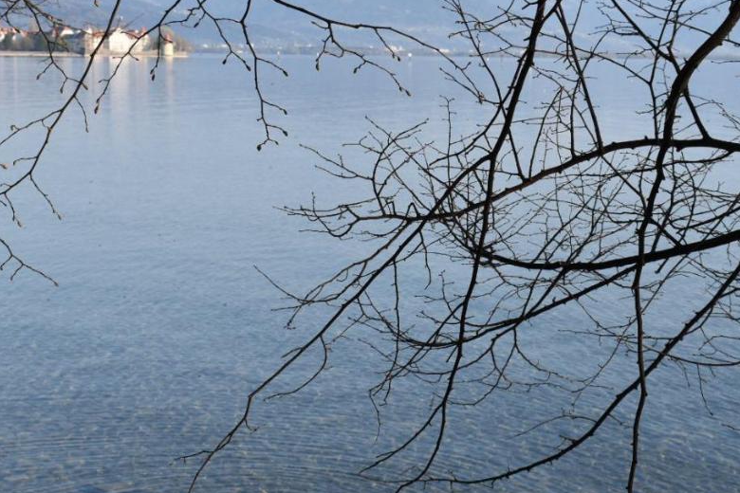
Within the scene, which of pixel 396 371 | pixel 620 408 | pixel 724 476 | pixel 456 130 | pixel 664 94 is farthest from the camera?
pixel 456 130

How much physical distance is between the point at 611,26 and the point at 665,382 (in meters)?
12.1

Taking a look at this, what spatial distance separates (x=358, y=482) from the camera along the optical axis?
11.9 m

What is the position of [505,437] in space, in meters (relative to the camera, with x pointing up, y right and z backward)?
(-2.08, 1.47, -12.80)

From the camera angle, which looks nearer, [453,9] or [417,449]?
[453,9]

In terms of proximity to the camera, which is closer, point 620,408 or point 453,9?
point 453,9

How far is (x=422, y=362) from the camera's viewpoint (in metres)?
15.2

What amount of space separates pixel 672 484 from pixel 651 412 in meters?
2.04

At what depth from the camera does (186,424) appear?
13.5 m

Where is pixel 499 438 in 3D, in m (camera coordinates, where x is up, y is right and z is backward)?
(-2.08, 1.40, -12.78)

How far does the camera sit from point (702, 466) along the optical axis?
11958 millimetres

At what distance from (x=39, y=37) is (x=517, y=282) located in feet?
50.6

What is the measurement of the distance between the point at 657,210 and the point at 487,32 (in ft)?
2.91

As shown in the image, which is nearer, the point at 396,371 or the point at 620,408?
the point at 396,371

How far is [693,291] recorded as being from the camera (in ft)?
61.3

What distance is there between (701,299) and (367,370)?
592cm

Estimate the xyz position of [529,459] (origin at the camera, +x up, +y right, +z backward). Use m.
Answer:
(-2.17, 1.63, -12.02)

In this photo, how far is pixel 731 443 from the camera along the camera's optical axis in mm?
12600

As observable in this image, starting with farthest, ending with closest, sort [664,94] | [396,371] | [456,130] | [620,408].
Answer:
1. [456,130]
2. [620,408]
3. [396,371]
4. [664,94]

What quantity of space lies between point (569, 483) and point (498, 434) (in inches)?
52.6

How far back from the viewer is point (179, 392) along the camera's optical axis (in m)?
14.5

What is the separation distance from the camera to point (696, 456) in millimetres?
12215

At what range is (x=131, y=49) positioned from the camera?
3.04 metres
